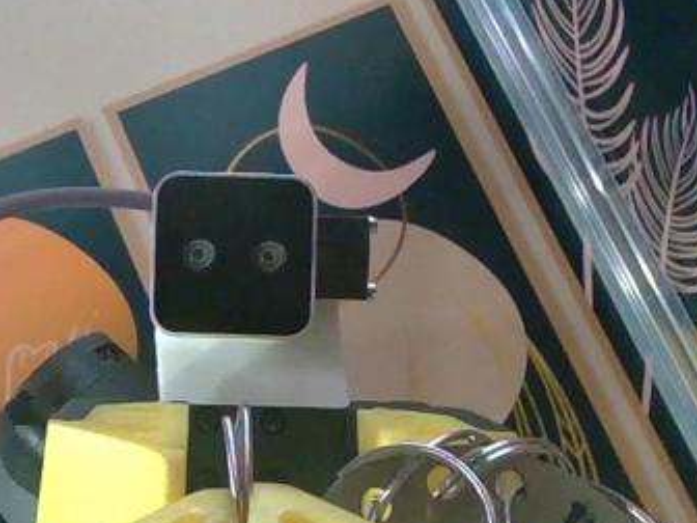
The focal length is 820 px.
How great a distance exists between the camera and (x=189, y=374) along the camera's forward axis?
0.651ft

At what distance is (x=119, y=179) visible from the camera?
0.78 meters

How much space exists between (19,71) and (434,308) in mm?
471

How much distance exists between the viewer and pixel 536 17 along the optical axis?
0.83 meters

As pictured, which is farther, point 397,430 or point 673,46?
point 673,46

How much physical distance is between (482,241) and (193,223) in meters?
0.67

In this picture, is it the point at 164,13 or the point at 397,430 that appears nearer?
the point at 397,430

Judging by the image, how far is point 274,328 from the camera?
0.20m

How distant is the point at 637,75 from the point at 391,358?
334 mm

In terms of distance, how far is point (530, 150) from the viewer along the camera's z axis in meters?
0.86

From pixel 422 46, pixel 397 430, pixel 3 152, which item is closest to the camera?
pixel 397 430

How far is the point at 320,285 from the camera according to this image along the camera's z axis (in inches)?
8.27

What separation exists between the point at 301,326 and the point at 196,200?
4.1cm

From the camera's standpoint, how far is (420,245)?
0.83 metres

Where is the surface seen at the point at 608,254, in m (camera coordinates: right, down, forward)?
(0.251, -0.008, 0.846)

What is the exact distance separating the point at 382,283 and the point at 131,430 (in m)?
0.68

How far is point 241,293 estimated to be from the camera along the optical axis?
19.5cm

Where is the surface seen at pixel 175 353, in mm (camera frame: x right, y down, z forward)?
(-43, 23, 199)

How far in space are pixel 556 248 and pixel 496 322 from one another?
99 mm

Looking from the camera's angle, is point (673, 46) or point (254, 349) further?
point (673, 46)

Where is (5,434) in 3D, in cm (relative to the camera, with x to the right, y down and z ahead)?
(-11.7, 5.9, 26.8)

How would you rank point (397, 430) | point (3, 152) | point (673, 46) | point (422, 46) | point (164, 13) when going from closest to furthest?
point (397, 430)
point (673, 46)
point (3, 152)
point (164, 13)
point (422, 46)

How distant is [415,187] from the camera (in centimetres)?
83.8
